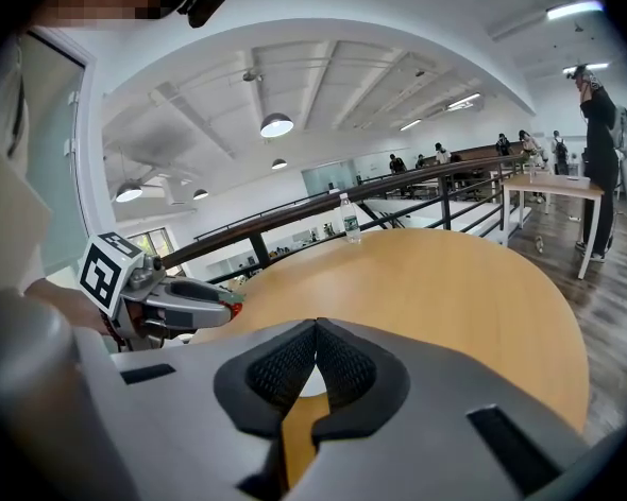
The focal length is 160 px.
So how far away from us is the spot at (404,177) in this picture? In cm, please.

The estimated depth of the spot at (404,177) from the camera is 86.8 cm.

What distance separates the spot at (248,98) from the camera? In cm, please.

From the lens, the spot at (248,98) is about 260.5 cm away.

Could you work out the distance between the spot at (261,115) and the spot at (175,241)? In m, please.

distance from the spot at (261,115) to the spot at (175,241) is roughly 5.091 m

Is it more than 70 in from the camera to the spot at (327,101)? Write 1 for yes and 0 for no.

1

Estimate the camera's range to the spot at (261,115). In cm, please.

Relative to the camera, the spot at (261,115) sits at a depth of 329.8 cm.

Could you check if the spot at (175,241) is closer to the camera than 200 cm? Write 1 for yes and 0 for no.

0

